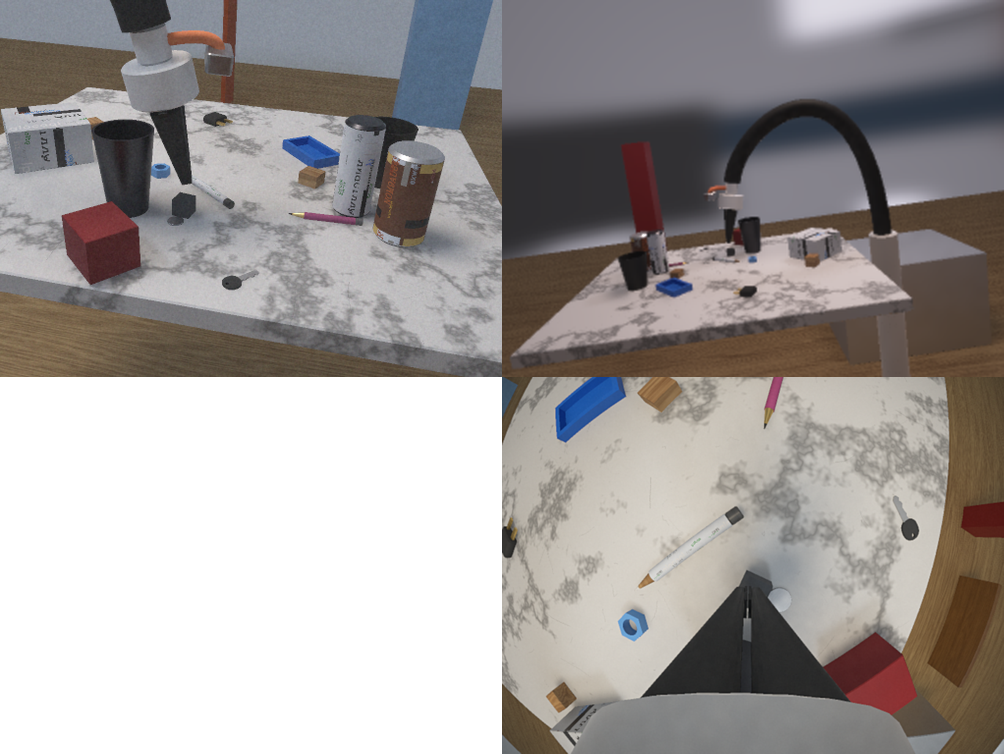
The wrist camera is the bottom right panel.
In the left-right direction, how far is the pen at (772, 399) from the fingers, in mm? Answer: Right 22 mm.
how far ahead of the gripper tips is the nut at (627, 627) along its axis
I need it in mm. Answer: Approximately 34 mm.
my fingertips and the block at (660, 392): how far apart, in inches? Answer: Approximately 8.0 in.
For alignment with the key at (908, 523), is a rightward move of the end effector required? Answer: Yes.
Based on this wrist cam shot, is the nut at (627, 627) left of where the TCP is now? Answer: Yes.
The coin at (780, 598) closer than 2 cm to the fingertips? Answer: No.
